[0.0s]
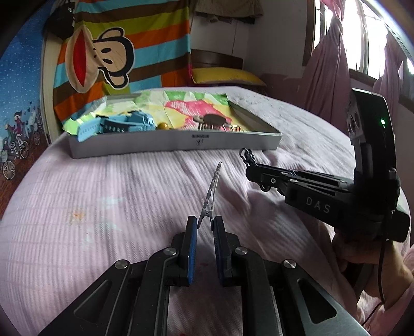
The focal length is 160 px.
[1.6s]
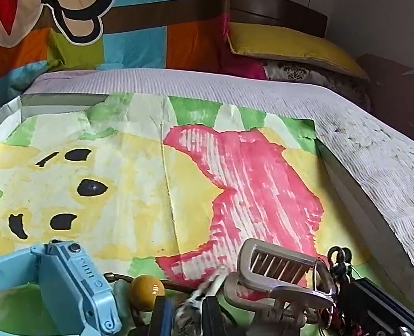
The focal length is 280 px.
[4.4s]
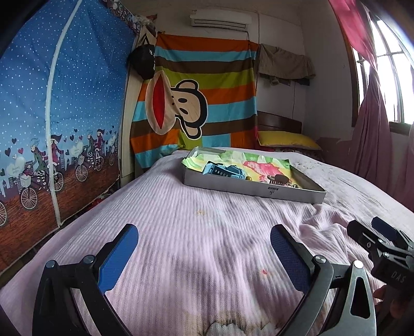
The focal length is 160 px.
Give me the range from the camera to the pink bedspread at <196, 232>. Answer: 17.5 centimeters
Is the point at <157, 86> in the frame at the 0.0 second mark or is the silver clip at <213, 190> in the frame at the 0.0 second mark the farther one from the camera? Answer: the point at <157, 86> in the frame at the 0.0 second mark
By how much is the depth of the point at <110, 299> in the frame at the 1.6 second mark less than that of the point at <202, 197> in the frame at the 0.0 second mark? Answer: 6.5 centimeters
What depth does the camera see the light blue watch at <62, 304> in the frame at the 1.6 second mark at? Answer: 9.4 centimeters
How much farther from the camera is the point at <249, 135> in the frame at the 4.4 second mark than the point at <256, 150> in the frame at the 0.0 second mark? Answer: 124.6 centimeters
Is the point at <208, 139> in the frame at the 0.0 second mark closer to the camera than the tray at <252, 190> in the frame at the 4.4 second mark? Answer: yep
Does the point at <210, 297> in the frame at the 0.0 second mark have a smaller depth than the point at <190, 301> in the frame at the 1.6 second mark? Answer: yep
